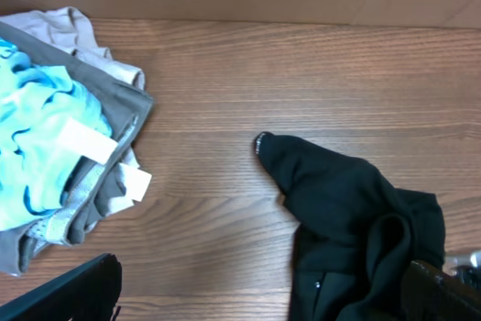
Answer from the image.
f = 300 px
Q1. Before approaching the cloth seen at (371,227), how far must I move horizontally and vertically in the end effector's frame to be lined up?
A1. right 12.5 cm; down 14.3 cm

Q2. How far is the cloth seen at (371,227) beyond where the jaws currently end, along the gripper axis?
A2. 20.7 cm

